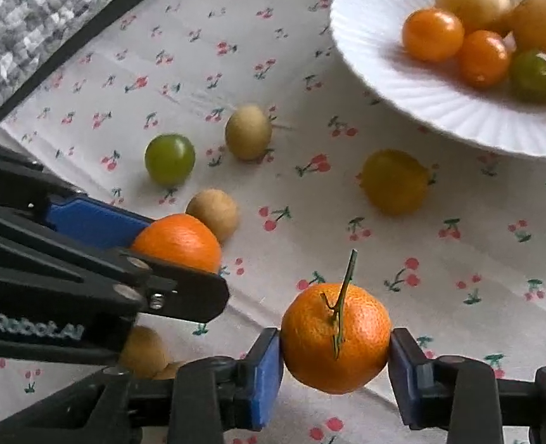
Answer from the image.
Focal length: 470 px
What distance is the stemmed mandarin at x=336, y=337 from the camera at, in centimetres? Reply in plain English.
=> The range from the camera to the stemmed mandarin at x=336, y=337 is 12.7 cm.
Relative to the camera, is the point at x=533, y=242 farther off than the point at x=239, y=72? Answer yes or no.
=> no
What's farther from the viewpoint: the point at x=520, y=247 or the point at x=104, y=301? Reply in plain English.
=> Out of the point at x=520, y=247 and the point at x=104, y=301, the one further from the camera is the point at x=520, y=247.
